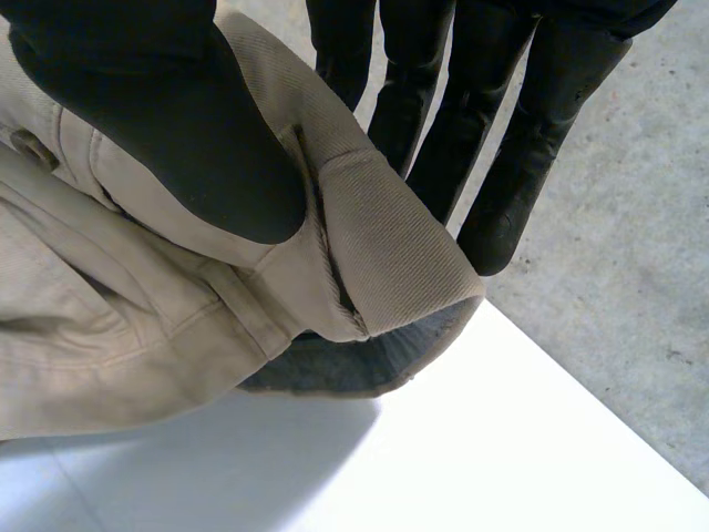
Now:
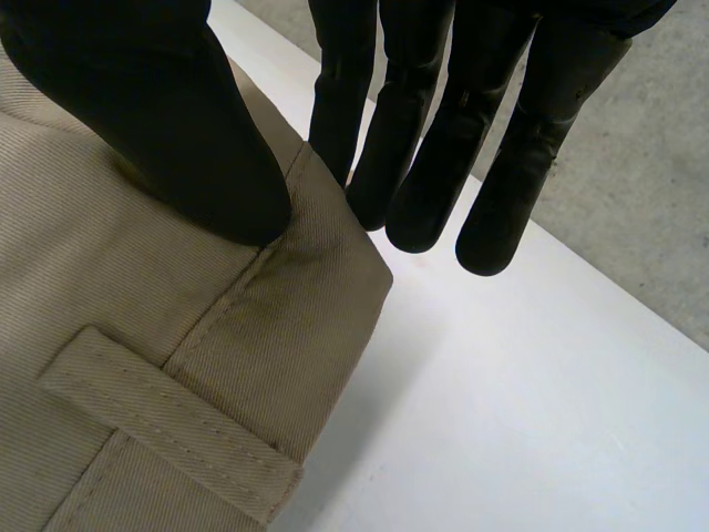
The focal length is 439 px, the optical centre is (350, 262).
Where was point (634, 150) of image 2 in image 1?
[603, 257]
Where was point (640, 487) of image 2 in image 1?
out of view
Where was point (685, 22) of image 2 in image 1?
[652, 146]
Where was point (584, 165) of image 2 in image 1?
[555, 266]
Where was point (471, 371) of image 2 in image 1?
[436, 498]
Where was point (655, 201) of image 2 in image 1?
[622, 308]
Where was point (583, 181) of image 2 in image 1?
[554, 281]
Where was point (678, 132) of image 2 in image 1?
[645, 246]
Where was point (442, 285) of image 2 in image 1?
[410, 394]
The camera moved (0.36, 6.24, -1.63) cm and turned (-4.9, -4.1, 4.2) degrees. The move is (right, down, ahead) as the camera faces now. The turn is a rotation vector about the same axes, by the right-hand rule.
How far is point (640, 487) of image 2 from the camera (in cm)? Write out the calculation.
Match in image 1: out of view, so can't triangulate
Depth ≈ 38.3 cm
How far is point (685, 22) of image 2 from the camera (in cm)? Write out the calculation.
Match in image 1: (652, 146)
Lens distortion: small
Without the rotation = (652, 146) rotated by (4.9, 4.1, -4.2) degrees = (699, 72)
Parallax in y = 72 - 22 = 50 px
Pixels from centre = 72 - 262 = -190 px
Depth = (focal length · move down - pixels from centre · move ahead) / parallax = (439 · 6.24 - (-190) · (-1.63)) / 50 = (2739.36 - 309.7) / 50 = 2429.66 / 50 = 48.6 cm
